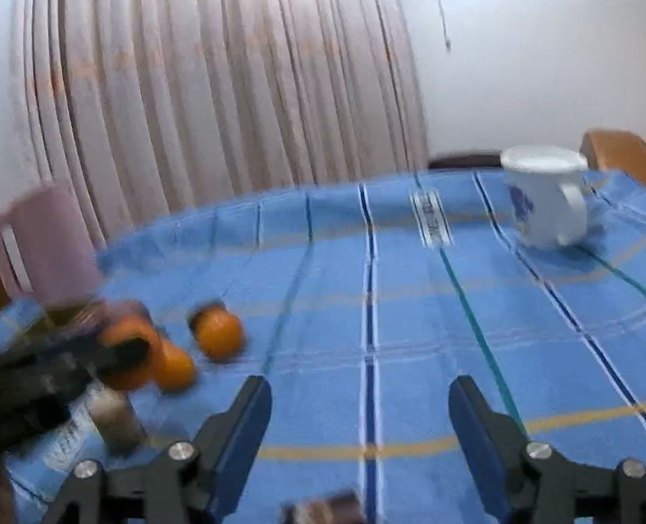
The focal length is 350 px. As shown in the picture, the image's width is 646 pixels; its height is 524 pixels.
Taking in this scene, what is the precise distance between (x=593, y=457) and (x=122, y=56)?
1.508m

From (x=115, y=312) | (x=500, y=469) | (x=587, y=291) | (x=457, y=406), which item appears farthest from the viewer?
(x=115, y=312)

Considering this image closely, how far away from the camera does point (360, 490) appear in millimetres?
135

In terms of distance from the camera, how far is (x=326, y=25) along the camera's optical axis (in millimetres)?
1675

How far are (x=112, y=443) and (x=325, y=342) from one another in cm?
17.4

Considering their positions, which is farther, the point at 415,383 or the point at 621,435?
the point at 415,383

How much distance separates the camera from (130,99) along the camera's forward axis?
1.031 meters

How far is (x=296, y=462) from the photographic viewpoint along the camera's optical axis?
6.23 inches

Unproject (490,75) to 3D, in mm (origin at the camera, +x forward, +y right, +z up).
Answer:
(2039, 1156, 1378)

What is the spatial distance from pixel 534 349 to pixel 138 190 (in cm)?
131.7

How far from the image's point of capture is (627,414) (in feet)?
0.389

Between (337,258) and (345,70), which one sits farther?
(345,70)

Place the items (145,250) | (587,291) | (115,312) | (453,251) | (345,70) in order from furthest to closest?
(345,70), (145,250), (453,251), (115,312), (587,291)

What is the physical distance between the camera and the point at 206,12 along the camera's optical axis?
1176 millimetres

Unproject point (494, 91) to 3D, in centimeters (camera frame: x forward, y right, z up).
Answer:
(208.0, 118.9, 126.6)

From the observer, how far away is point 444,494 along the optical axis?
121 millimetres

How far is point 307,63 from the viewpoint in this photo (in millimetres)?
1644

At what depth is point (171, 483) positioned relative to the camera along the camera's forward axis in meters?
0.060

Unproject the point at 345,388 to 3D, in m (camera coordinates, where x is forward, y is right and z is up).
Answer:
(0.205, 0.013, -0.078)

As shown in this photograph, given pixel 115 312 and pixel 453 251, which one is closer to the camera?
pixel 115 312

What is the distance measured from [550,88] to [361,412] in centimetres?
257.1

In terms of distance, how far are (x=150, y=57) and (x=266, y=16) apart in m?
0.618

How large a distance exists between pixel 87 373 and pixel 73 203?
1.804ft
